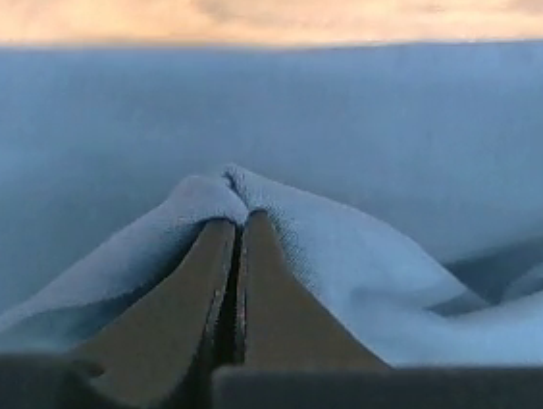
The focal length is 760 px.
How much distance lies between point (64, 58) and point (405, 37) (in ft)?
0.39

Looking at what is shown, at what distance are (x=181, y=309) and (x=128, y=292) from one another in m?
0.08

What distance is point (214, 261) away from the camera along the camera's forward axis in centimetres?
11.4

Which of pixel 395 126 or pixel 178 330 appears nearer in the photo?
pixel 178 330

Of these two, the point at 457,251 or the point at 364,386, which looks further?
the point at 457,251

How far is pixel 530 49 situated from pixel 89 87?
16.0 cm

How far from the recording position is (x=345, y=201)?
0.866 feet

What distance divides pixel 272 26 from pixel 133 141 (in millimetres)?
61

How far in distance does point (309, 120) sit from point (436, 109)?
0.05m

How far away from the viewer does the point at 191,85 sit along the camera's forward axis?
0.815ft

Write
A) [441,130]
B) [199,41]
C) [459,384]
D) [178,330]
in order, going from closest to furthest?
[459,384], [178,330], [199,41], [441,130]

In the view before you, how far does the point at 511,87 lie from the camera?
0.27m

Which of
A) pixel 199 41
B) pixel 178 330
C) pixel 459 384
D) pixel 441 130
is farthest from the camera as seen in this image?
pixel 441 130

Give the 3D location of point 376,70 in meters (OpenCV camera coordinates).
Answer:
(0.037, -0.047, 0.262)

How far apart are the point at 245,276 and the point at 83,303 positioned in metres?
0.08

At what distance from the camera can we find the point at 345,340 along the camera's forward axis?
0.282ft

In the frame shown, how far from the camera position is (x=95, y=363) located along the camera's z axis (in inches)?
3.03

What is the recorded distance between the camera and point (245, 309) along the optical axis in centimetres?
9.6

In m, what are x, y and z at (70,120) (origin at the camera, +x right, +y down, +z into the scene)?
(-0.065, -0.027, 0.241)

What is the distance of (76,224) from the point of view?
24.4cm

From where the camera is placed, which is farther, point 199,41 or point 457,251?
point 457,251

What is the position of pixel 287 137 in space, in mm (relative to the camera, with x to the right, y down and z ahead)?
(6, -23, 258)

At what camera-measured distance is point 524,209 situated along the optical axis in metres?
0.28
